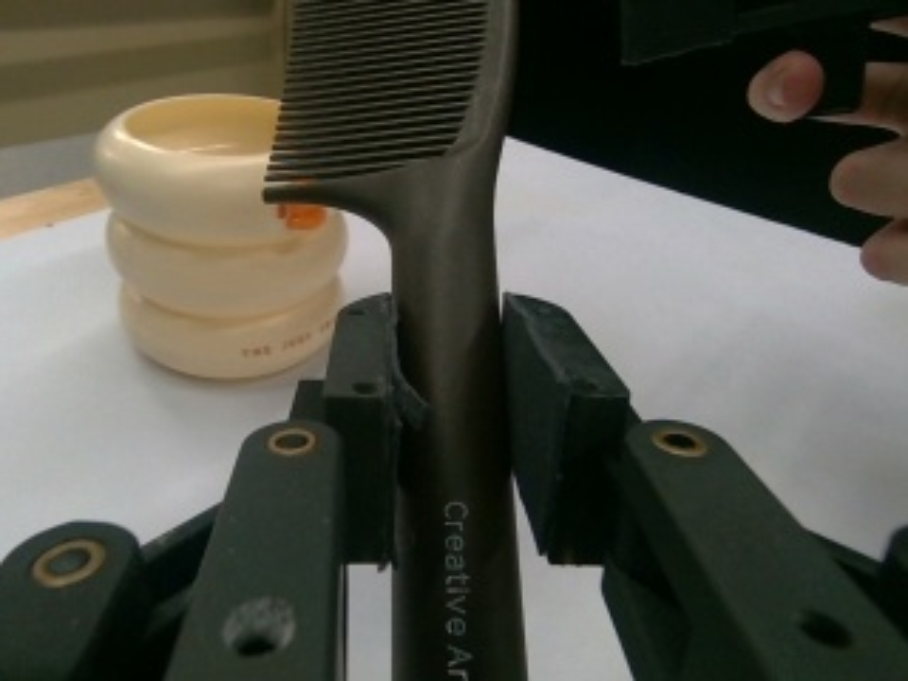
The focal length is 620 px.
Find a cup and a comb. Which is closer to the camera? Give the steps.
Cup: pixel (211, 270), depth ~ 23.5 cm
Comb: pixel (444, 214), depth ~ 9.8 cm
Compare the depths: 9.8 < 23.5
Closer: comb
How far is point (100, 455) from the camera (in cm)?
23.1
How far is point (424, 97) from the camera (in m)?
0.11
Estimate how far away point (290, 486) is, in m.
0.07
